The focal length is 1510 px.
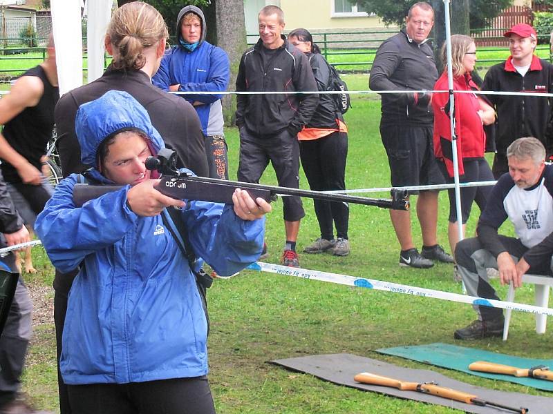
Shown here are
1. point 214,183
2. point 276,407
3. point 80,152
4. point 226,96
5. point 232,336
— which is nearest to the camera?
point 214,183

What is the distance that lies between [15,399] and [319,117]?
7.25 meters

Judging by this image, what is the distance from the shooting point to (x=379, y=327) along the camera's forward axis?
10822 mm

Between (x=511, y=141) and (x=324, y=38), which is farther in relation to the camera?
(x=324, y=38)

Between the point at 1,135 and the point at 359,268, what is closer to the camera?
the point at 1,135

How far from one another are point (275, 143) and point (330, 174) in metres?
1.09

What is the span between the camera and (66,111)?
238 inches

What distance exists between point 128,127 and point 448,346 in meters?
5.78

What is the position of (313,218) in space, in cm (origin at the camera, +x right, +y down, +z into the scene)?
(42, 13, 1718)

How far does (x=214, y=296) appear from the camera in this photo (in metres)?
12.2

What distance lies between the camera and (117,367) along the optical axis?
462 centimetres

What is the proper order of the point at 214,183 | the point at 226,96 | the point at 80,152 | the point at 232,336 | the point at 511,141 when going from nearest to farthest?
the point at 214,183 → the point at 80,152 → the point at 232,336 → the point at 511,141 → the point at 226,96

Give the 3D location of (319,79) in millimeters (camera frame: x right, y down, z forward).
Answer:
(387, -1168, 13758)

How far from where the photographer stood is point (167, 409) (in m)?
4.69

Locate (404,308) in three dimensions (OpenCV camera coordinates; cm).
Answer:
(98, 78, 1164)

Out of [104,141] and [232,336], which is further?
[232,336]

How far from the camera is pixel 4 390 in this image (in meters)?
7.40

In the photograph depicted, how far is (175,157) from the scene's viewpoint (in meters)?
4.60

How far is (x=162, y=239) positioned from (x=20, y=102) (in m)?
4.14

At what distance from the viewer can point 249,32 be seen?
28006mm

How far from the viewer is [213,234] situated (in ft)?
15.7

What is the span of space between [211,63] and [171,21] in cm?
2063

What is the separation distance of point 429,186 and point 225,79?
2.48m
